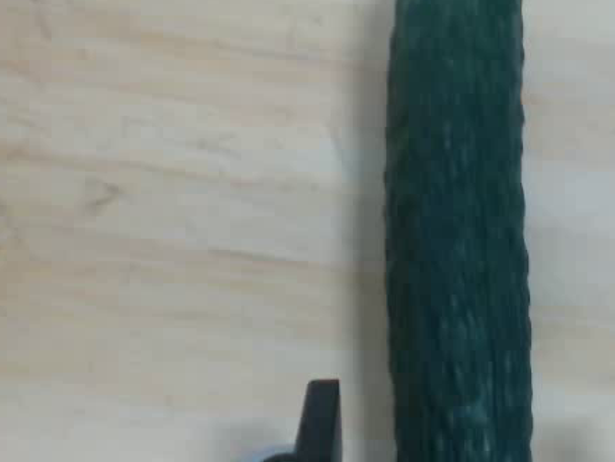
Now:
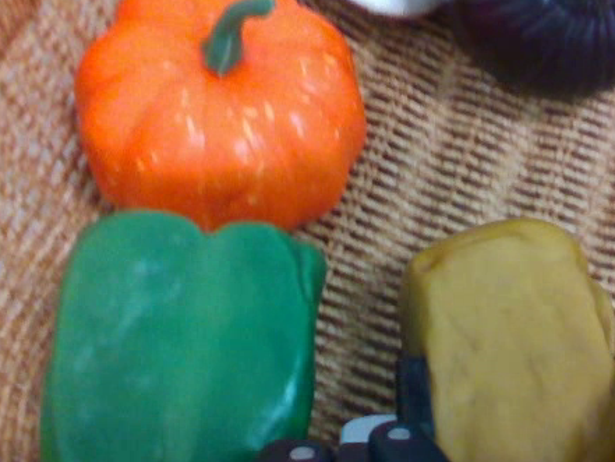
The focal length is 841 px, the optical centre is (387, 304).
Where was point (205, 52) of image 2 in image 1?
out of view
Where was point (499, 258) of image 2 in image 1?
out of view
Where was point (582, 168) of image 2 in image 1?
out of view
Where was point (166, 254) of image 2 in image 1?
out of view
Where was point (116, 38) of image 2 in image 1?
out of view
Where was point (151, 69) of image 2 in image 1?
out of view
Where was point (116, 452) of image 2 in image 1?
out of view
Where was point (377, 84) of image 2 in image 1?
out of view
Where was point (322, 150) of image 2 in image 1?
out of view
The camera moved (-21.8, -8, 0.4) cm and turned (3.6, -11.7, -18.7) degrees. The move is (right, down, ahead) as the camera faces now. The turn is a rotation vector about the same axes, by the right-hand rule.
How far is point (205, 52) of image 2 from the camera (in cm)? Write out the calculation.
Same point in image 1: out of view, so can't triangulate
Depth ≈ 22.8 cm
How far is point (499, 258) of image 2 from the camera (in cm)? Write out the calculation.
Same point in image 1: out of view, so can't triangulate
Depth ≈ 19.4 cm
